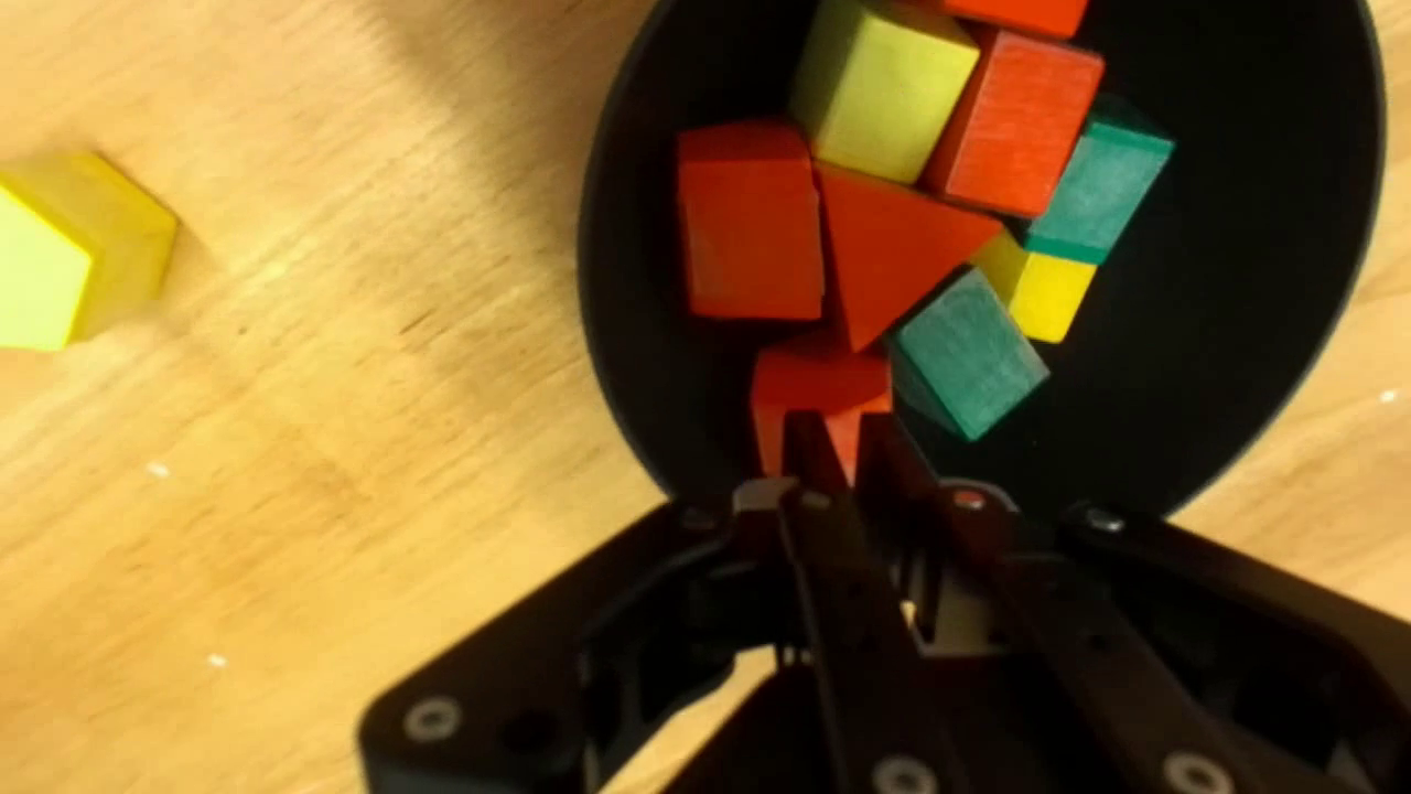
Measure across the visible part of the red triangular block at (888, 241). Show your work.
Physical size ~ 3.7 cm
Opposite edges: (827, 168), (930, 291)
Apparent size = sqrt((930 - 827)**2 + (291 - 168)**2) = 160 px
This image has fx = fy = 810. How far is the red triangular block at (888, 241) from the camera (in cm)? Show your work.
Depth = focal length * physical size / apparent size = 810 * 3.7 / 160 = 18.7 cm
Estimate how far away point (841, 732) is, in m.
0.072
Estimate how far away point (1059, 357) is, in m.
0.227
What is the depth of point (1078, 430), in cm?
21.2
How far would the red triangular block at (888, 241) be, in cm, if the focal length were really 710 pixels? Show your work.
Depth = focal length * physical size / apparent size = 710 * 3.7 / 160 = 16.4 cm
